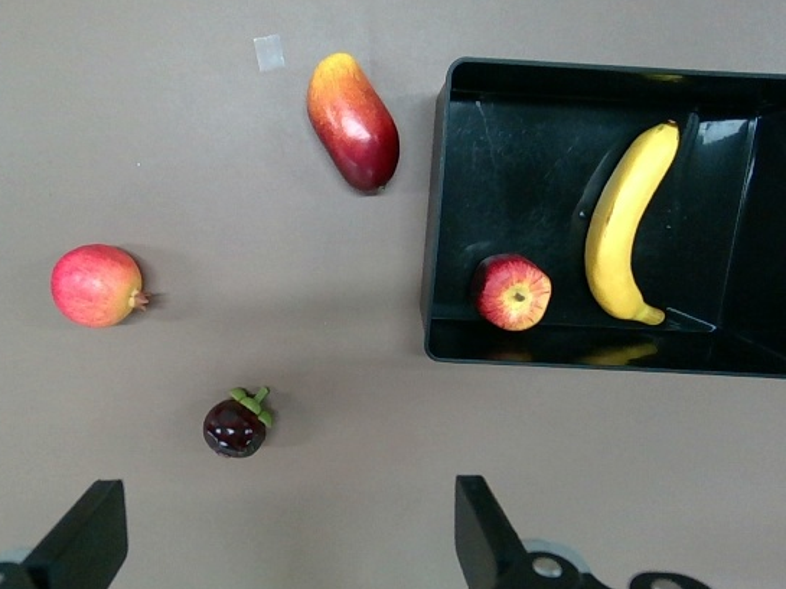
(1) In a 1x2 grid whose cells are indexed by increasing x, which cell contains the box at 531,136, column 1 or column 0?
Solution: column 1
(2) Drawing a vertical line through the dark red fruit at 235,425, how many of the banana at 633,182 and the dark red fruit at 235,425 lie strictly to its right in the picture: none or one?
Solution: one
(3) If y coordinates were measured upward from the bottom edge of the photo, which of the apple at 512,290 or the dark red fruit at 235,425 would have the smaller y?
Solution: the dark red fruit
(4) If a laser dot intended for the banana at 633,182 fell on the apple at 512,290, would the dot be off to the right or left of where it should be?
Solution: left
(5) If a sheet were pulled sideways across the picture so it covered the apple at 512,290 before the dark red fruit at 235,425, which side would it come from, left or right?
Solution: right
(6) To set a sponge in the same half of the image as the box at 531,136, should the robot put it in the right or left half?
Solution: right
